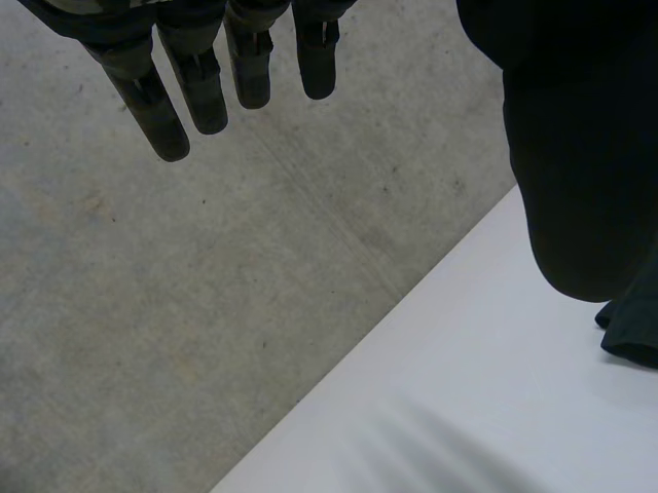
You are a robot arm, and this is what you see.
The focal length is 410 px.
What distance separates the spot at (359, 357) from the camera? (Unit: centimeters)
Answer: Estimated at 58.9 centimeters.
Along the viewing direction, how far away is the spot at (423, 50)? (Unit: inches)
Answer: The depth is 27.3 inches.
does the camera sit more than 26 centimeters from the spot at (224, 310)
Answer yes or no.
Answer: yes
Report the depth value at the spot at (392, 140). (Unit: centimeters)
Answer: The depth is 66.7 centimeters.
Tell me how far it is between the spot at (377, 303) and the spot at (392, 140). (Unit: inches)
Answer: ~10.6 inches
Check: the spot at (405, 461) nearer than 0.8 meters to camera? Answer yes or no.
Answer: yes
